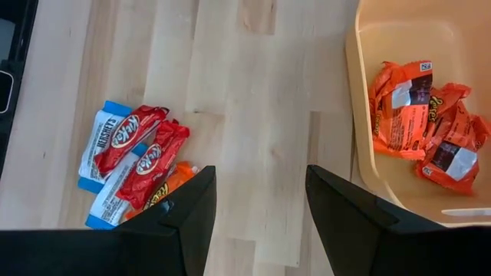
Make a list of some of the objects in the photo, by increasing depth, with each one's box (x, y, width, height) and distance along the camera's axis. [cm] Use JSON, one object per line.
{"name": "orange Reese's packet", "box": [368, 61, 65, 98], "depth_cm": 21.2}
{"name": "orange Reese's packet", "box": [423, 83, 48, 67], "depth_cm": 22.6}
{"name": "red Kit Kat packet", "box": [117, 121, 73, 88], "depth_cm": 23.6}
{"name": "red Kit Kat packet", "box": [94, 105, 75, 72], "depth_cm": 23.8}
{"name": "white blue Hershey's packet", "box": [85, 143, 62, 86], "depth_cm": 24.1}
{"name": "white blue Hershey's packet", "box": [78, 100, 54, 94], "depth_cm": 24.9}
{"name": "orange plastic bin", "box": [346, 0, 145, 227], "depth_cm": 25.5}

